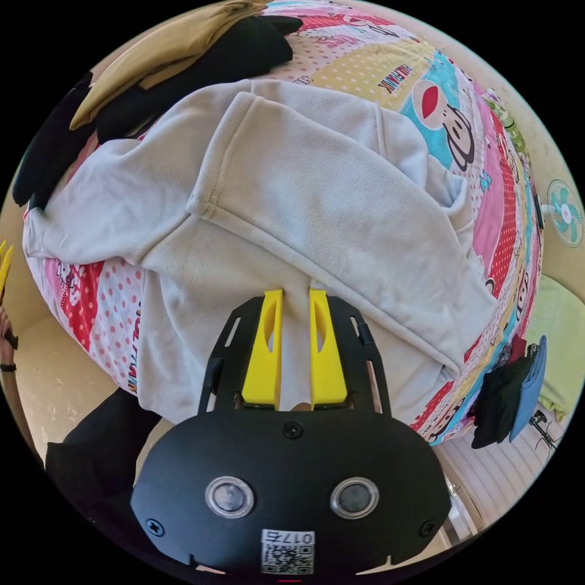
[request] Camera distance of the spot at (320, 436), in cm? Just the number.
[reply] 4.3
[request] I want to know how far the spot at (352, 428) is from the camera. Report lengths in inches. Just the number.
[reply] 1.7
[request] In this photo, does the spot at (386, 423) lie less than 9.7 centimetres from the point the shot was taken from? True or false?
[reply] True.
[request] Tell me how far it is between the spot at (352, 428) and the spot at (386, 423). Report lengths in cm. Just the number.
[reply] 1.3
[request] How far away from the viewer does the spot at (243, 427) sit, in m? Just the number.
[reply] 0.045
